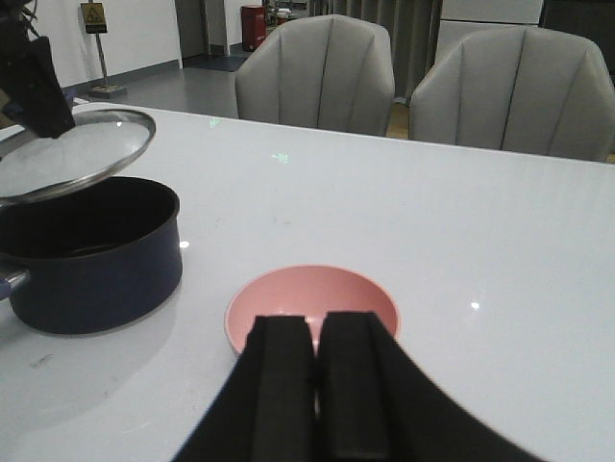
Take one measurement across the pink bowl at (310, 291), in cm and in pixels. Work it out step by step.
True size: about 13.5 cm
Edges: (227, 310), (394, 303)
Size in the image = sqrt((394 - 227)^2 + (310 - 303)^2) = 167 px
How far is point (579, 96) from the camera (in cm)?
114.3
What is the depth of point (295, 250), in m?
0.56
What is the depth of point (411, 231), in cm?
60.4
